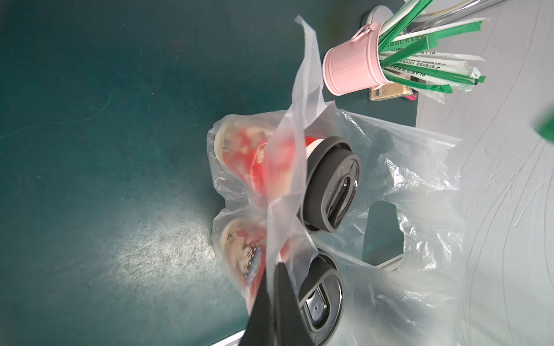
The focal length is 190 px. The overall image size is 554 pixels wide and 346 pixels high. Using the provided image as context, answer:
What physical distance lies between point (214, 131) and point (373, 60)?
10.64 inches

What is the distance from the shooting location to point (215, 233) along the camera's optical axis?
0.943 feet

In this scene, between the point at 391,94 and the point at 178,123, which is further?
the point at 391,94

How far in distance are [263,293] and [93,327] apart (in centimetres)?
28.8

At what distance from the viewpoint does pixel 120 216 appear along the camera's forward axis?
0.758 feet

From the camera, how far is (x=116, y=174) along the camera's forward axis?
0.226 metres

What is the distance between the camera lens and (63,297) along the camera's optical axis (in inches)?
8.27

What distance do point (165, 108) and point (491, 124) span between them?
77.2 cm

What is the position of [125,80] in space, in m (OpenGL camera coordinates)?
(-0.171, 0.095, -0.223)

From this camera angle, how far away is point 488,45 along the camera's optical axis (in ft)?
1.716

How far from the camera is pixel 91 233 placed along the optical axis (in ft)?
0.716

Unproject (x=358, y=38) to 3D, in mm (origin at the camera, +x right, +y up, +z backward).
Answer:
(143, 206, -328)

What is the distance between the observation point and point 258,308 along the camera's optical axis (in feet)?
0.223

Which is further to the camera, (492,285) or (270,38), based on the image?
(492,285)

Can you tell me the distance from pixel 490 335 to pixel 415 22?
761 mm

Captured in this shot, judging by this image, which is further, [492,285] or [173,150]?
[492,285]

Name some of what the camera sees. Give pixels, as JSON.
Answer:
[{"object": "bag", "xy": [419, 167]}]

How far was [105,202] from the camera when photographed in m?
0.223
